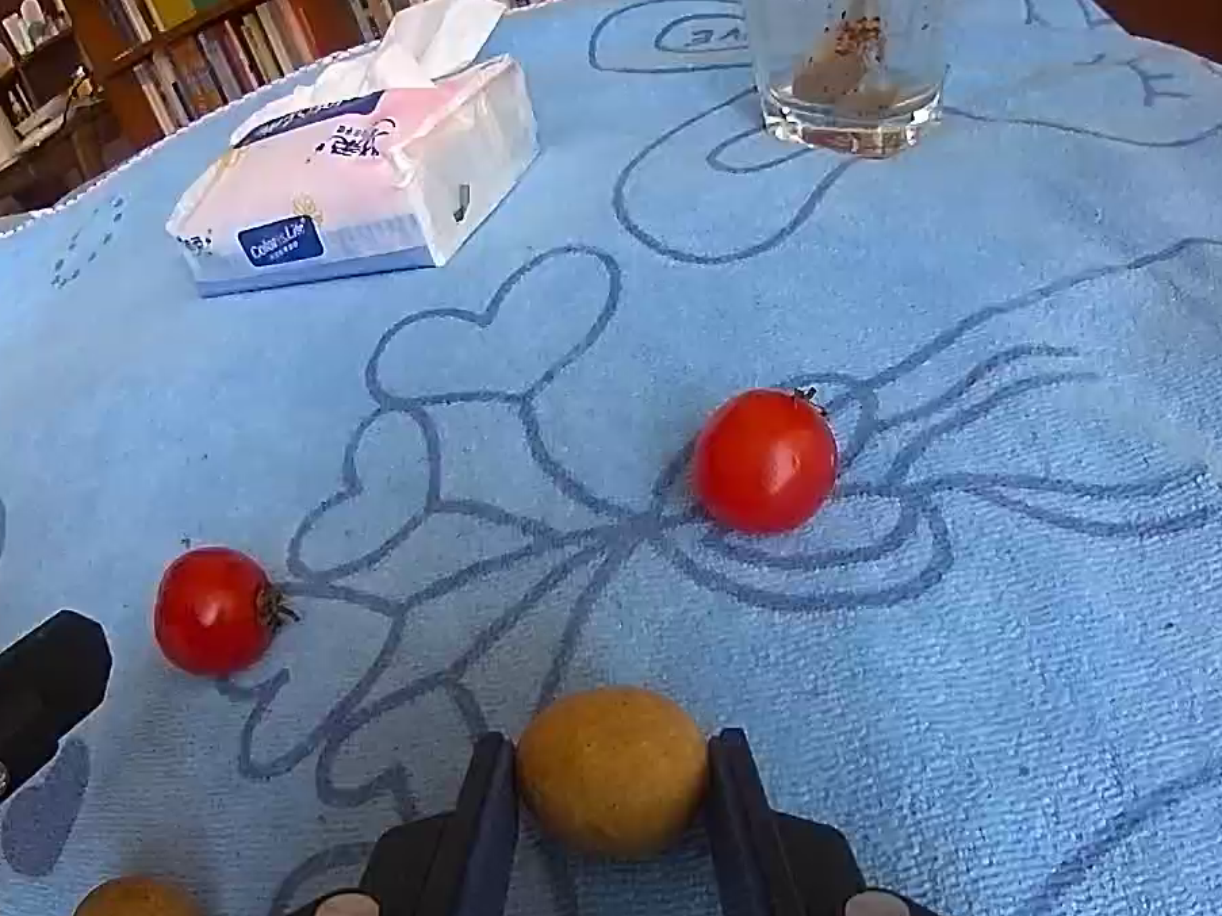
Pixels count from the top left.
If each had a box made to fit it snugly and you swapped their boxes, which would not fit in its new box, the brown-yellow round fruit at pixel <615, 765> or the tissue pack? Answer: the tissue pack
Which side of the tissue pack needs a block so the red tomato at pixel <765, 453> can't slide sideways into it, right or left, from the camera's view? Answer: right
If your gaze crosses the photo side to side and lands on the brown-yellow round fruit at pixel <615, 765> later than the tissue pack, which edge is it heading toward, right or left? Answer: right
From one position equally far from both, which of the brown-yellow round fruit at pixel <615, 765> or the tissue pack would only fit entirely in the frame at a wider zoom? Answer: the tissue pack
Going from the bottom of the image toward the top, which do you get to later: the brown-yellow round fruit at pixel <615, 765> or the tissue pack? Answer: the tissue pack
